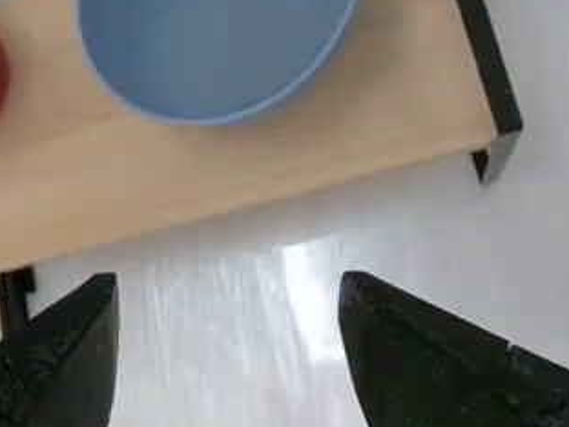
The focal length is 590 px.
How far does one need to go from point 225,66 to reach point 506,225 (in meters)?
0.254

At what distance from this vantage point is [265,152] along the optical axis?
355mm

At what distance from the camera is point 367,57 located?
1.142ft

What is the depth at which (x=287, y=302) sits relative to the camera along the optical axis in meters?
0.492

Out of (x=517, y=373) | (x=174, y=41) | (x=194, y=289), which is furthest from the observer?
(x=194, y=289)

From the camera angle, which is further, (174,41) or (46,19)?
(46,19)

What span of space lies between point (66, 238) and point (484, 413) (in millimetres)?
352

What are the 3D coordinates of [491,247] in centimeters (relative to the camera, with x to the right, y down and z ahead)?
(14.8, 2.4, 46.7)

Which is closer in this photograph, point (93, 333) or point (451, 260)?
point (93, 333)

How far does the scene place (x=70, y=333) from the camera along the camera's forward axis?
0.246 feet

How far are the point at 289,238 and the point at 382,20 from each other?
206 mm

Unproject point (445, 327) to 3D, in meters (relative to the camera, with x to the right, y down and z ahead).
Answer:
(0.022, 0.016, 0.087)

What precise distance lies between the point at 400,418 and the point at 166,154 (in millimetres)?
304

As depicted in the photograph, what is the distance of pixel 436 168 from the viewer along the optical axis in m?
0.483

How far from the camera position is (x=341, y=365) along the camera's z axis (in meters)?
0.478

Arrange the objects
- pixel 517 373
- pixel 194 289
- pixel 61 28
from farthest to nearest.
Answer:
pixel 194 289, pixel 61 28, pixel 517 373

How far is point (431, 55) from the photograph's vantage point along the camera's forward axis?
34.1 cm

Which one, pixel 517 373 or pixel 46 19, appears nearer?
pixel 517 373

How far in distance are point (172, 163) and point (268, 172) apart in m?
0.064

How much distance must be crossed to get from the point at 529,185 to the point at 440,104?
0.541ft

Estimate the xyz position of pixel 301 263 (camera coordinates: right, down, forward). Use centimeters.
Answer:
(1.2, 4.1, 49.4)

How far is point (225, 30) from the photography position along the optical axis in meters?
0.331

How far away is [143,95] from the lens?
0.301 m
